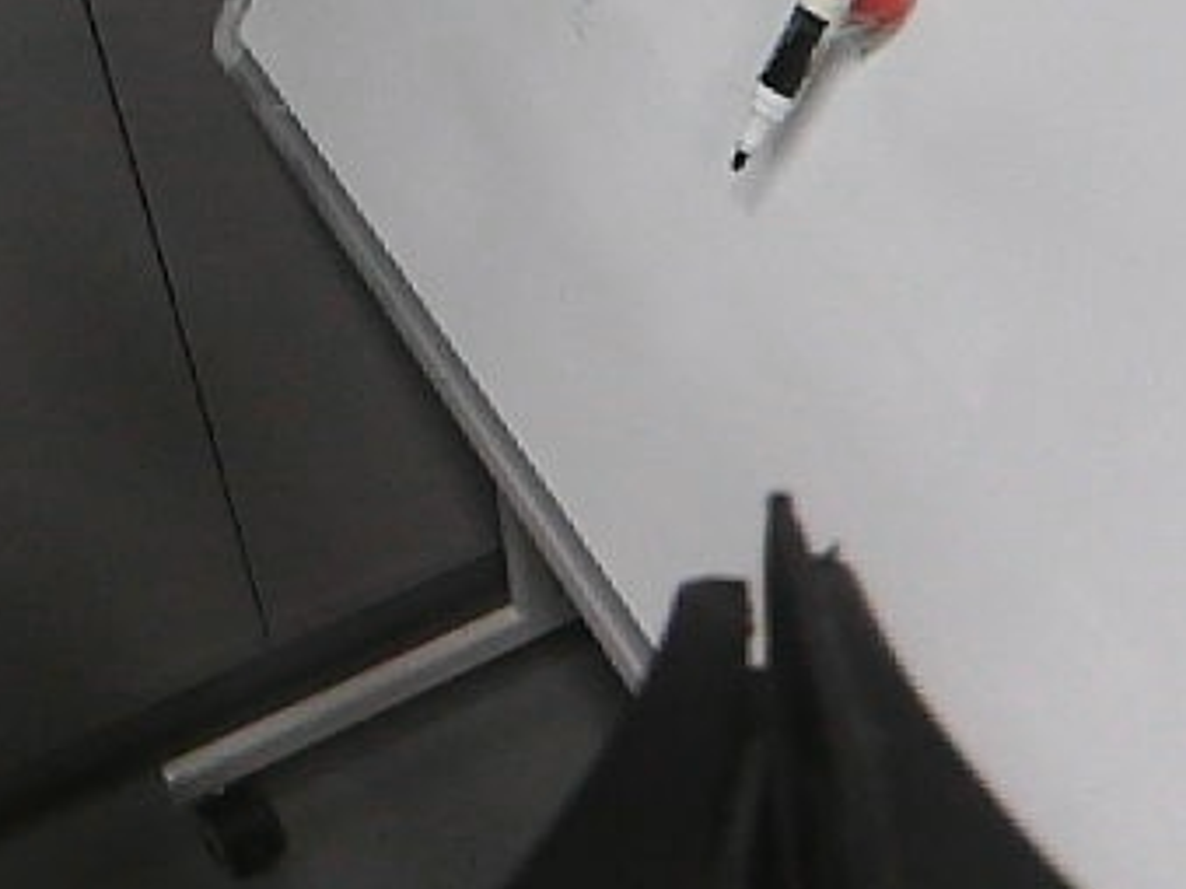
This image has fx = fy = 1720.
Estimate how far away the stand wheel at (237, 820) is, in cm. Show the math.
Real size ≈ 6.3 cm
Edges: (223, 792), (262, 870)
Size in pixels = sqrt((262 - 223)^2 + (870 - 792)^2) = 87 px
Distance = focal length * real size / size in pixels = 1720 * 6.3 / 87 = 124.6 cm
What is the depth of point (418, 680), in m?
1.33
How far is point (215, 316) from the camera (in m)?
1.06
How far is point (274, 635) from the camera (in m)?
1.26
